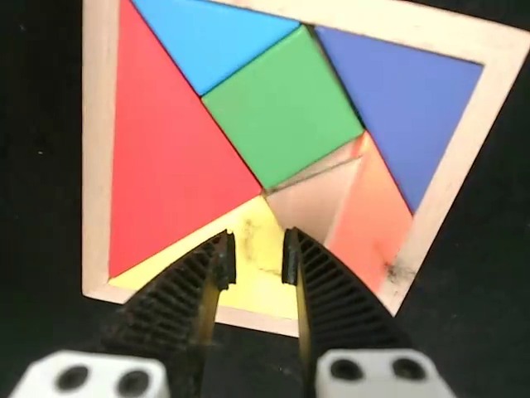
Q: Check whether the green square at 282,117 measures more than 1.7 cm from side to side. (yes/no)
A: yes
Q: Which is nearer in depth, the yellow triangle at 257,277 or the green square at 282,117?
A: That would be the green square.
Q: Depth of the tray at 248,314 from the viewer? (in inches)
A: Around 6.3 in.
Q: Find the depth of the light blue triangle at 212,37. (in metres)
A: Roughly 0.115 m from the viewpoint.
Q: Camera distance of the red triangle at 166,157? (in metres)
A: That's 0.131 m.
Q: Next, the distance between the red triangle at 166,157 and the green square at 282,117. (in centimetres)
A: Around 4.3 cm, point to point.
